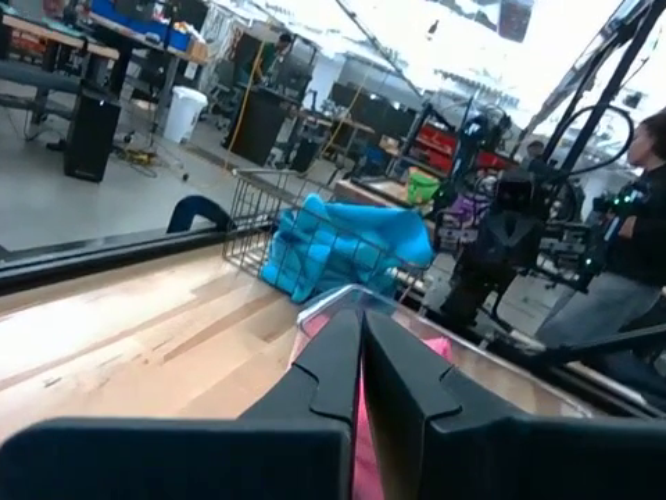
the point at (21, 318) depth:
35cm
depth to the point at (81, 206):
271cm
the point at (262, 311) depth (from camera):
54cm
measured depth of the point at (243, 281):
59cm
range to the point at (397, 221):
62cm
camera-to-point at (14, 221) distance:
222cm
